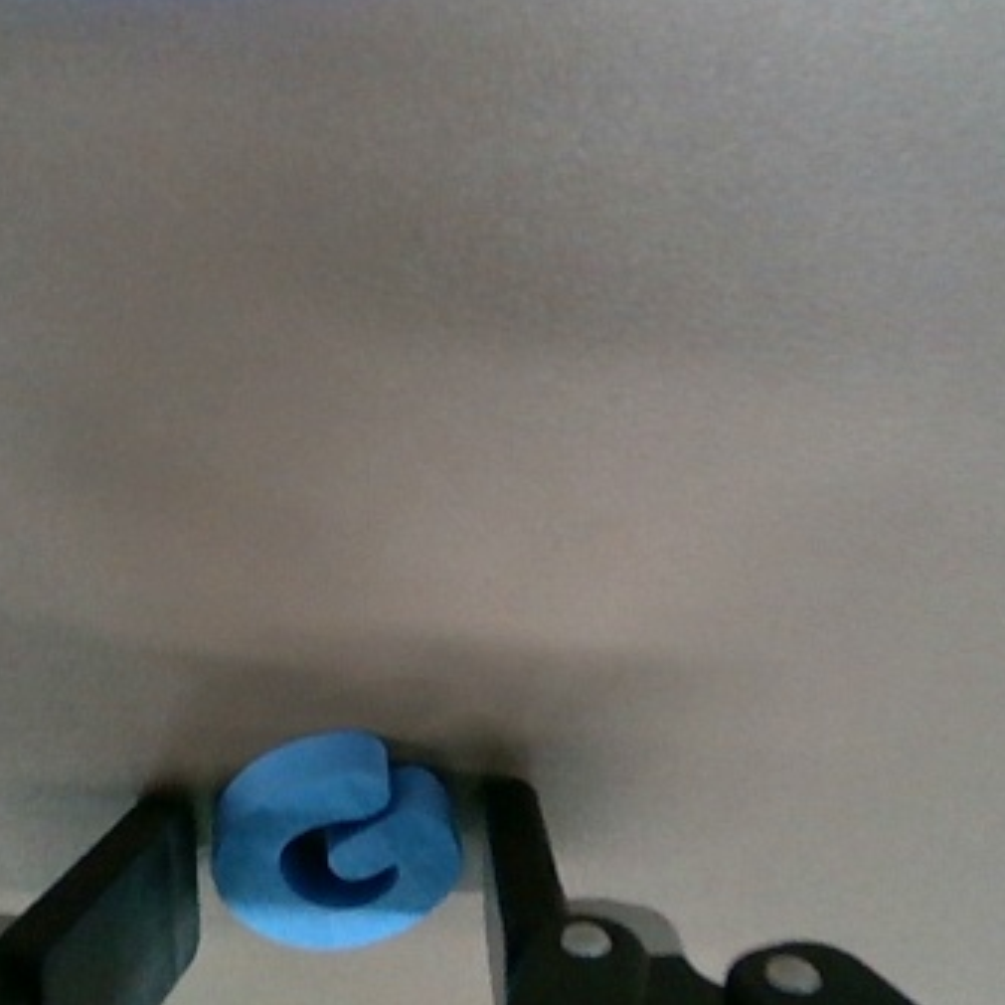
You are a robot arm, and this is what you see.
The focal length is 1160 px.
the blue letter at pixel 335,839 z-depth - 14.5 centimeters
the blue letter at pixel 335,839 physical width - 3.1 centimeters
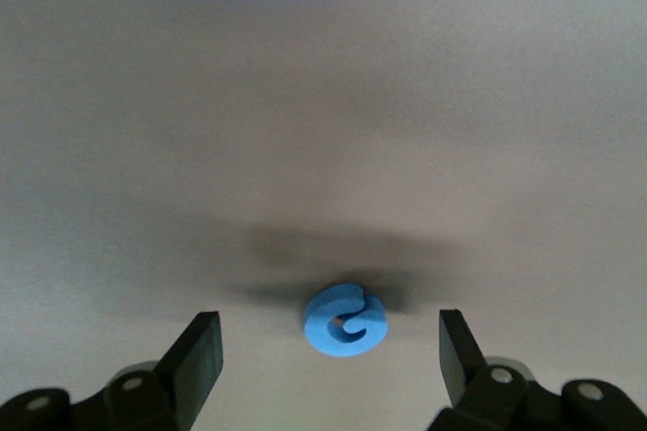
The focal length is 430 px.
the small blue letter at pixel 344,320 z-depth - 16.7 centimeters
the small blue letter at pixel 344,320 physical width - 3.2 centimeters
